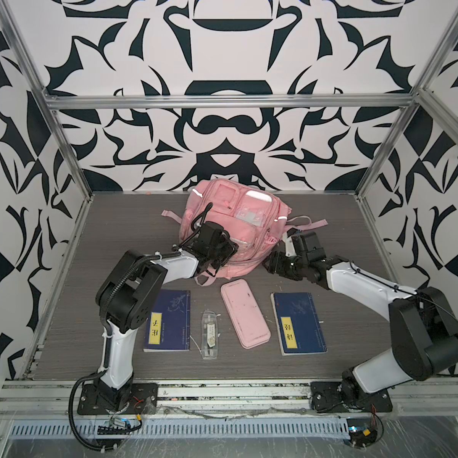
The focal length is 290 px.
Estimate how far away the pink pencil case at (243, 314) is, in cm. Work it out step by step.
Actual size ~ 22.1 cm
Endpoints: (226, 280), (260, 347)
Size in pixels = sqrt((260 - 226)**2 + (347 - 280)**2) = 75 px
Distance = focal length * actual size / size in pixels = 290 * 22.1 / 75 = 85.5 cm
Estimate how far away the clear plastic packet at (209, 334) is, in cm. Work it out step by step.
Actual size ~ 14.3 cm
Endpoints: (209, 309), (209, 360)
Size in pixels = 360 - 309 = 51 px
Distance = focal length * actual size / size in pixels = 290 * 14.3 / 51 = 81.3 cm
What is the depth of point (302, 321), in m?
0.885
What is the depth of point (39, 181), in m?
0.961
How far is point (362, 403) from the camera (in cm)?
69.2
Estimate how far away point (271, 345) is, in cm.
84.3
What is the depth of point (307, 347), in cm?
83.4
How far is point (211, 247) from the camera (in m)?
0.793
